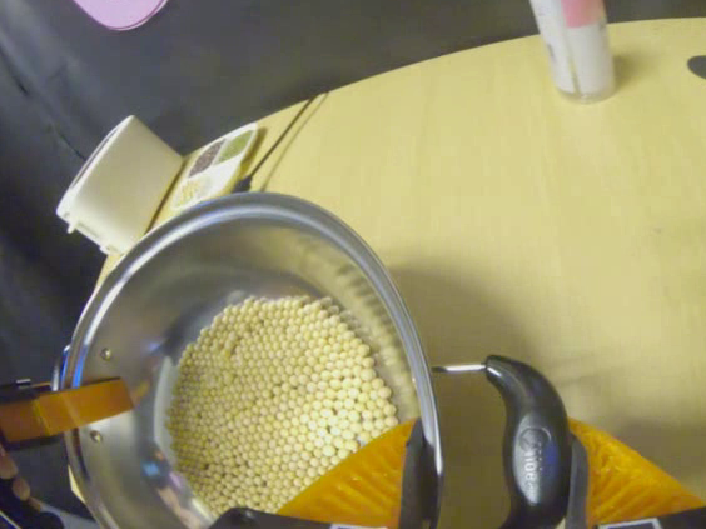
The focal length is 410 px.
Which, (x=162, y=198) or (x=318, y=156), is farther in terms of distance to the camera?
(x=162, y=198)

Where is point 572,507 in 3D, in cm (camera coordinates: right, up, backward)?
(4.6, -6.8, -7.0)

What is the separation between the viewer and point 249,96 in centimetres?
59.6

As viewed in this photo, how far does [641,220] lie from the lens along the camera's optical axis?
0.220 metres

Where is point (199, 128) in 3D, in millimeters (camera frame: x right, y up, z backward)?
(-293, 264, -654)

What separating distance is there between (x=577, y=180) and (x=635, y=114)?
0.335 ft

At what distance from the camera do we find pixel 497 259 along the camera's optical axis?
27.1 cm

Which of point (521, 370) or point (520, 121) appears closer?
point (521, 370)

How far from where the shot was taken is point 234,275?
0.843ft

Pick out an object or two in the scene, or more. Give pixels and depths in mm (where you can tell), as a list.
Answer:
- toaster (118,183)
- divided dish (215,165): 581 mm

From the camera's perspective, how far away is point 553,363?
213 millimetres

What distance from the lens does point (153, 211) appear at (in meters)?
0.650

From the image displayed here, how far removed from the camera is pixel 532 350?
0.737 feet

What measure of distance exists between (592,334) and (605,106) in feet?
0.793

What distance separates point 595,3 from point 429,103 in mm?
228

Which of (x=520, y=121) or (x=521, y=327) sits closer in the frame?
(x=521, y=327)

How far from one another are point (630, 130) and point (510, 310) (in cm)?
20.4

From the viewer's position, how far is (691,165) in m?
0.212
